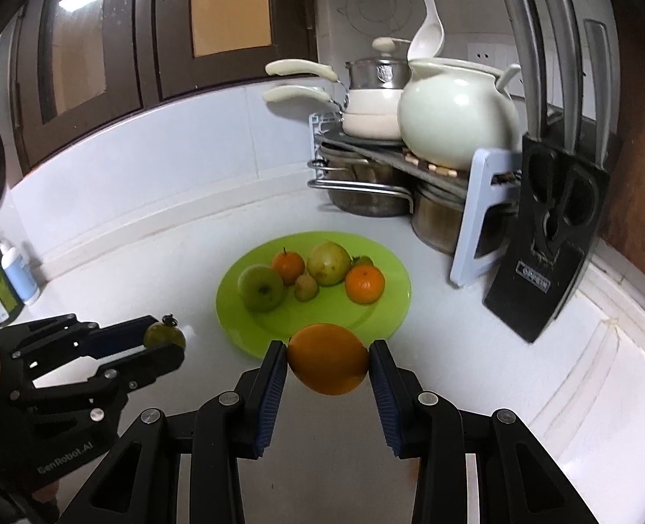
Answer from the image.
Question: From where the camera stands, is the spot at (256,211) or the spot at (195,389) closer?
A) the spot at (256,211)
B) the spot at (195,389)
Answer: B

Question: Determine whether the spot at (267,211) is positioned farther from the camera than the spot at (428,189).
A) Yes
B) No
Answer: A

Question: The spot at (267,211) is how far from the spot at (256,211)?
A) 2.2cm
B) 4.0cm
Answer: A

Question: If I'm looking through this camera, how far away is the spot at (429,300)?
A) 7.1cm
B) 29.6cm
C) 60.3cm
D) 14.5cm
Answer: B

Question: the camera and the spot at (181,116) more than 25cm apart?
A) Yes
B) No
Answer: A

Question: So how far away from us is the spot at (243,436) in this picture?
A) 3.4cm
B) 1.8cm
C) 1.0cm
D) 6.5cm
Answer: D

Question: What's the as-the-crow-flies distance from the spot at (181,116) to the spot at (428,189)?
A) 45.7cm
B) 84.2cm
Answer: A

